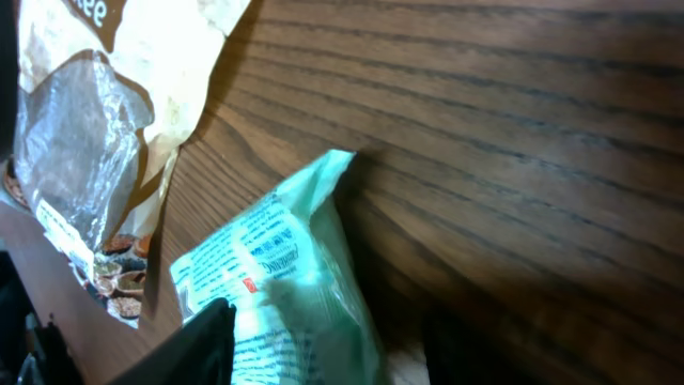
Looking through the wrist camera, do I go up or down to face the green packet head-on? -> Up
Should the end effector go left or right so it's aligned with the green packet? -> Left
